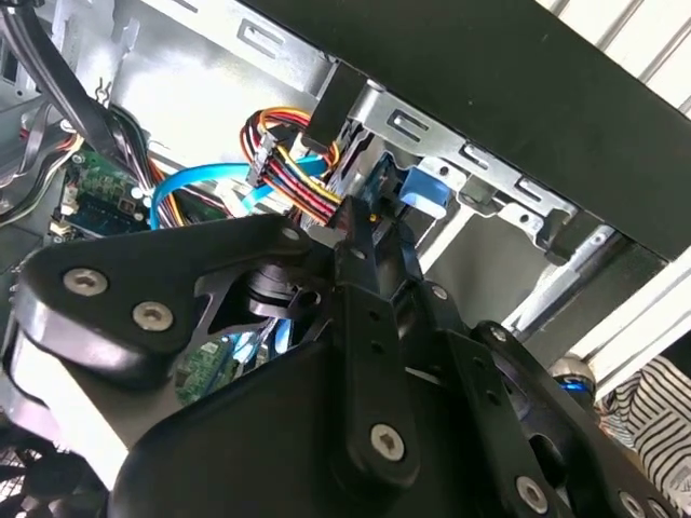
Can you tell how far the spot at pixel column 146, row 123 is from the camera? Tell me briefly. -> Depth: 294 millimetres.
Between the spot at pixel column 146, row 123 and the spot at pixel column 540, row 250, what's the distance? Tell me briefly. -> Estimated: 263 millimetres.
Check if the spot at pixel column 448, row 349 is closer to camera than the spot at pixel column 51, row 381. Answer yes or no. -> no
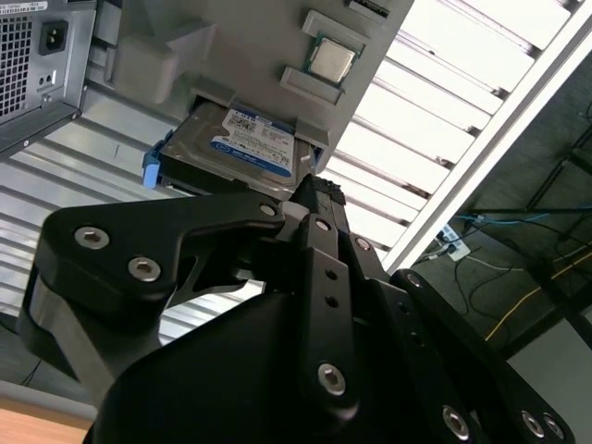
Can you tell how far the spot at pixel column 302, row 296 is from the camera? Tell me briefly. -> Depth: 83 millimetres.
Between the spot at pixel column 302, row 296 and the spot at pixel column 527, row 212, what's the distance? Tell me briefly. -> Estimated: 1377 millimetres.
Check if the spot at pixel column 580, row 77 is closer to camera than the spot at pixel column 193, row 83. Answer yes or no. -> no
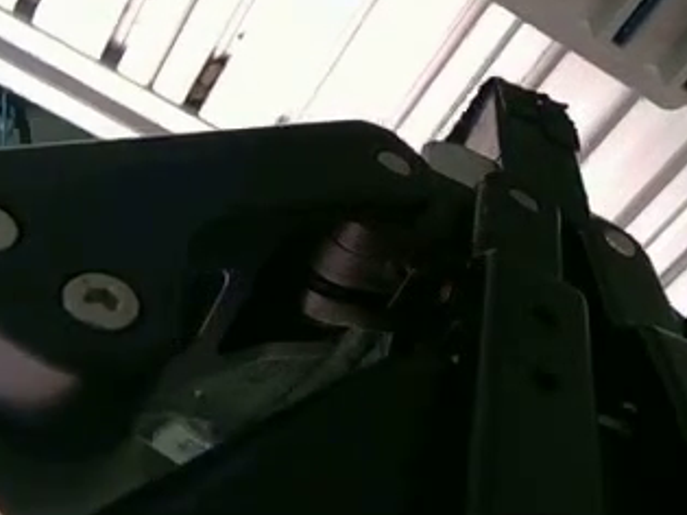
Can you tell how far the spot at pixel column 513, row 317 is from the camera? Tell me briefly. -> Depth: 90 millimetres.
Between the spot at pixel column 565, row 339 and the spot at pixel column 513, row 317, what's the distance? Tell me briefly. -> Estimated: 6 millimetres.
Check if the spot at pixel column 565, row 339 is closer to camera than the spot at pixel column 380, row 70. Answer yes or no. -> yes
